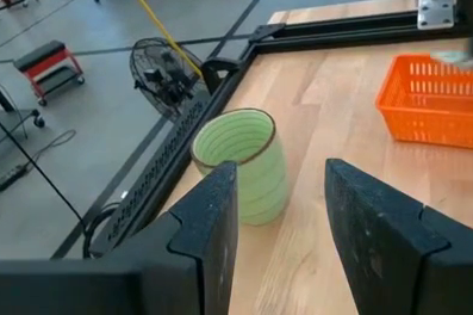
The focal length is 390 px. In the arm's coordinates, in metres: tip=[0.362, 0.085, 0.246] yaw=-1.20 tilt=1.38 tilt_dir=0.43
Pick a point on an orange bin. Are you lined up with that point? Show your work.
Orange bin: at (464, 100)
Going straight down, the gripper lands: below the image
Gap right in the image ≈ 0.201 m
Gap up in the image ≈ 0.317 m
Image right, in the arm's axes = (cos(yaw), sin(yaw)) = (cos(-1.20), sin(-1.20)) = (0.362, -0.932)
Image up, in the arm's axes = (-sin(yaw), cos(yaw)) = (0.932, 0.362)
Move = gap right × image right + gap up × image up = 0.201 × (0.362, -0.932) + 0.317 × (0.932, 0.362) = (0.368, -0.073) m
New position = tip + move = (0.362, 0.085) + (0.368, -0.073) = (0.730, 0.012) m
Length of the move = √(0.368² + (-0.073)²) = 0.375 m
Lined up (within 0.02 m)? 0.375 ≥ 0.02, so no
